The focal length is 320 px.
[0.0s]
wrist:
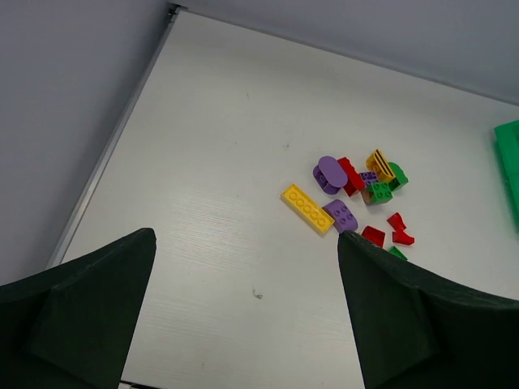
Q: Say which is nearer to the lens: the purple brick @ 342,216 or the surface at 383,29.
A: purple brick @ 342,216
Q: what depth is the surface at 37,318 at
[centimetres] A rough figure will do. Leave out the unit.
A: 7
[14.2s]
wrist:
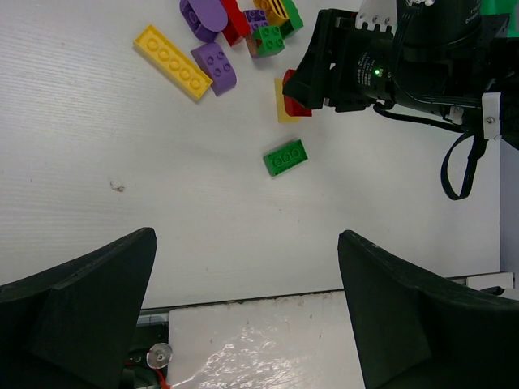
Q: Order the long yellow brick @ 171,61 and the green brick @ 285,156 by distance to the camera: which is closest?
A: long yellow brick
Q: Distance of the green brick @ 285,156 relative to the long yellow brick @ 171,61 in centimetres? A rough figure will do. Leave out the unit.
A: 19
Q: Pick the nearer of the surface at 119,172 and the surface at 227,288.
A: surface at 119,172
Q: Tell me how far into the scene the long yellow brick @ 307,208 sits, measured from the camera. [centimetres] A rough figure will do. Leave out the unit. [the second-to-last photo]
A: 52
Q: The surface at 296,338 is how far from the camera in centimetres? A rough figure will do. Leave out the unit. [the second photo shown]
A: 45
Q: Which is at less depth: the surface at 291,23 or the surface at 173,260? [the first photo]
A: surface at 173,260
